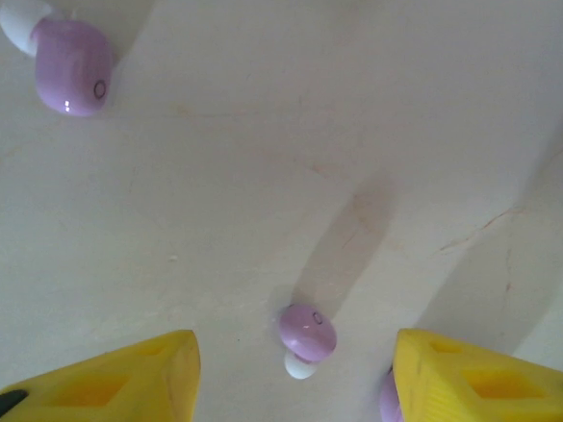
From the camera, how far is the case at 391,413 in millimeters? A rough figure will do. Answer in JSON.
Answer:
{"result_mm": 145}
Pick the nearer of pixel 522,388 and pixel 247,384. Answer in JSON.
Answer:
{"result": "pixel 522,388"}
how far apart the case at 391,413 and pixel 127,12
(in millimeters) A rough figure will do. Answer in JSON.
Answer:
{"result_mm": 160}
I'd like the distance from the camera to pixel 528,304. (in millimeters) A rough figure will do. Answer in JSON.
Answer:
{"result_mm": 168}
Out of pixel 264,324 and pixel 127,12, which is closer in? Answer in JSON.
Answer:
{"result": "pixel 127,12"}
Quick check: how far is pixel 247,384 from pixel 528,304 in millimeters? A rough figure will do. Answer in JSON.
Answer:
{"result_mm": 130}
